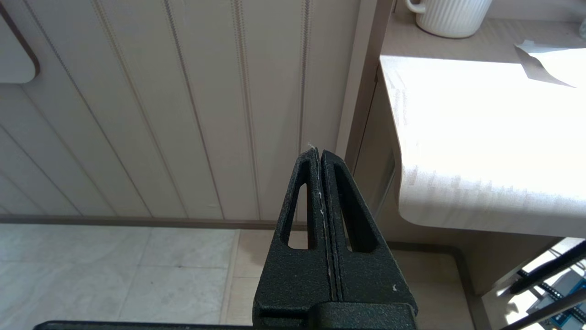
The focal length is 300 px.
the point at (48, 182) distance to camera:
107.9 centimetres.
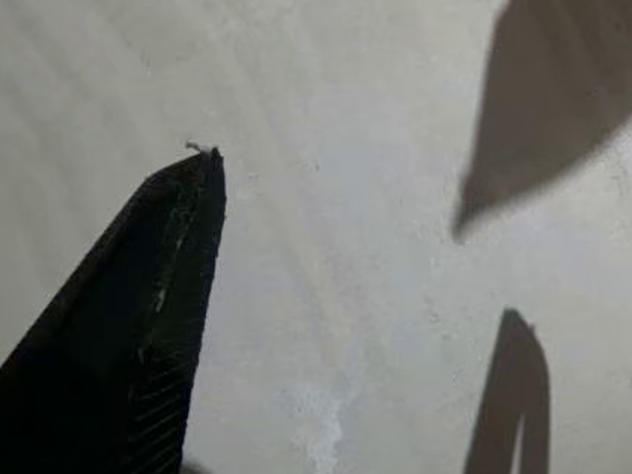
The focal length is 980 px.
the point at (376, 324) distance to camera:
18.1 centimetres.
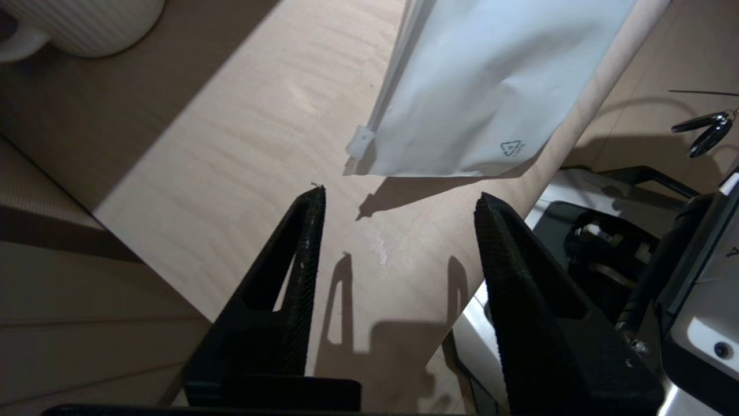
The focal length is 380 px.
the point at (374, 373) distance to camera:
19.0 centimetres.
